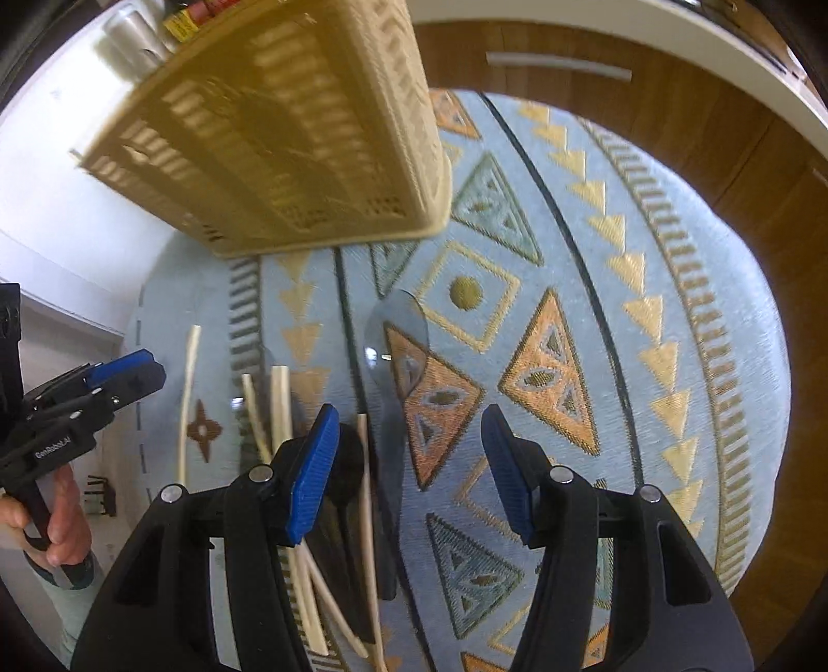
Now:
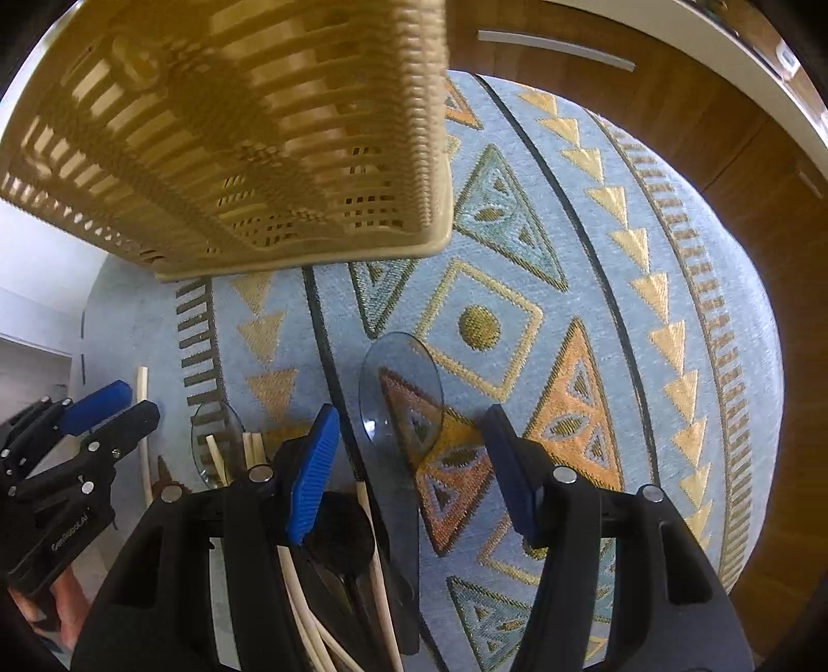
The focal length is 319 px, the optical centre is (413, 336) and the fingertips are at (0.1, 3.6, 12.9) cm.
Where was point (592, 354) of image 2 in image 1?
[564, 318]
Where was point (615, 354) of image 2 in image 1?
[587, 320]
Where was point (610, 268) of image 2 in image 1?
[585, 247]
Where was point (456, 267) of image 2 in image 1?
[450, 247]
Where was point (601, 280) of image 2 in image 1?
[575, 258]
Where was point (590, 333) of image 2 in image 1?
[563, 300]
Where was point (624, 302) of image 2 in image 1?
[597, 276]
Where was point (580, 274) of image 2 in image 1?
[556, 252]
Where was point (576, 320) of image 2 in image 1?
[550, 289]
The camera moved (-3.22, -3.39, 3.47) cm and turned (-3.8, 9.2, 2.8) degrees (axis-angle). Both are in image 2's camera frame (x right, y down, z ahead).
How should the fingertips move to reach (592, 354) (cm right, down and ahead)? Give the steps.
In image 1: (564, 318)
Lens distortion: too large to triangulate
Estimated depth ≈ 13.9 cm
Right of the camera ≈ 8.8 cm
Down from the camera ≈ 0.9 cm
Offset = (right, down, depth) - fingertips = (8.8, 0.9, 13.9) - (0.1, 3.6, 12.9) = (8.7, -2.7, 1.0) cm
Between the fingers? no
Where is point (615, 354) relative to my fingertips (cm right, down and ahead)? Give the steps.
In image 1: (587, 320)
Lens distortion: too large to triangulate
Estimated depth ≈ 13.8 cm
Right of the camera ≈ 10.2 cm
Down from the camera ≈ 1.0 cm
Offset = (right, down, depth) - fingertips = (10.2, 1.0, 13.8) - (0.1, 3.6, 12.9) = (10.1, -2.6, 0.9) cm
Between the fingers? no
